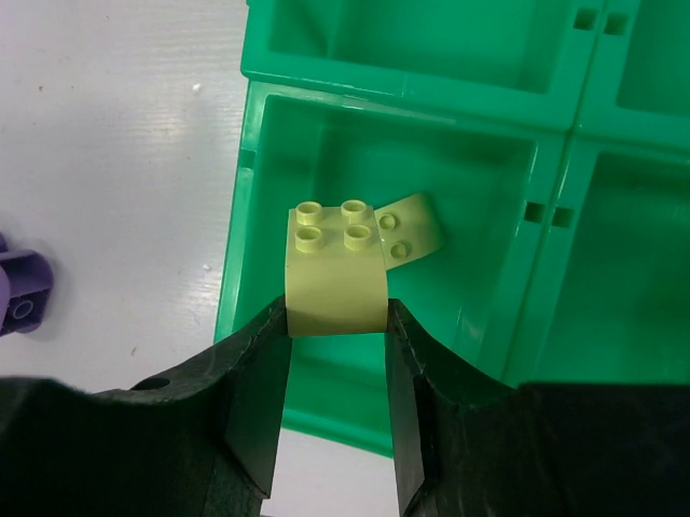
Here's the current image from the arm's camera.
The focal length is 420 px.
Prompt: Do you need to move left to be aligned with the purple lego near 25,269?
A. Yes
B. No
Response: A.

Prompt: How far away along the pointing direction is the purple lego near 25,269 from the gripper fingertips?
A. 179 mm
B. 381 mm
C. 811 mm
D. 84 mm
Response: D.

